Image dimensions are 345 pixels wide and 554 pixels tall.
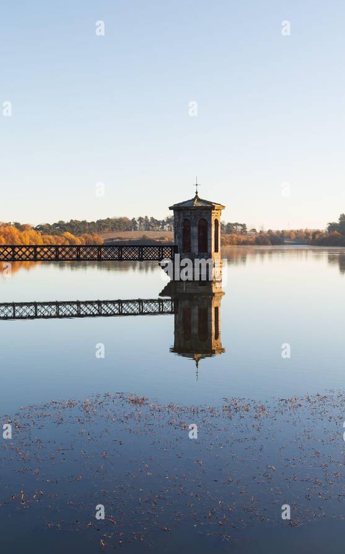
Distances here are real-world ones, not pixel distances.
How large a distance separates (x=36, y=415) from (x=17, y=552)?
11.1 metres

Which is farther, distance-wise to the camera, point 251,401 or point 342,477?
point 251,401

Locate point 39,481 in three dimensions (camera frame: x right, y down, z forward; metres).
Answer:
(-4.05, 6.25, 16.89)

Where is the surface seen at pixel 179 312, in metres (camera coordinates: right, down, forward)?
(0.76, 3.54, 54.88)

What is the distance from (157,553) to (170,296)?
183 feet

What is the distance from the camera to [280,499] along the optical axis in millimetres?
15165

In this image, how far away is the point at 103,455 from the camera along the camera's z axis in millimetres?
18961

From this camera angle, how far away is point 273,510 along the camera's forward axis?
1451 cm

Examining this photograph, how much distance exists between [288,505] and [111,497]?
16.3ft

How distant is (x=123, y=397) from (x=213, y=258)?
4057cm

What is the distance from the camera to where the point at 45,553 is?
12.8 metres

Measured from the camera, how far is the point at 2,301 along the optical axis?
2631 inches

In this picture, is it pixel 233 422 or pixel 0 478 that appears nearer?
pixel 0 478

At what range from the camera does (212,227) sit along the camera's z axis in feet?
209

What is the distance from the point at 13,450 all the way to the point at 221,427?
7779 mm

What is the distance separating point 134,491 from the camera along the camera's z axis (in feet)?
52.2

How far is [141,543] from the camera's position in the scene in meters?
13.1

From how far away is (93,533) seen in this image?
13.6m

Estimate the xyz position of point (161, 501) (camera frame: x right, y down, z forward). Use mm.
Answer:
(-308, 6246, 15199)

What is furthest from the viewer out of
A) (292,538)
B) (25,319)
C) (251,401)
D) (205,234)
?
(205,234)

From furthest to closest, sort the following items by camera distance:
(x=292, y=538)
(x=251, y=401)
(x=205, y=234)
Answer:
1. (x=205, y=234)
2. (x=251, y=401)
3. (x=292, y=538)

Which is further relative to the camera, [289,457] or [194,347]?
[194,347]

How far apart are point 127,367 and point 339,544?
69.4ft
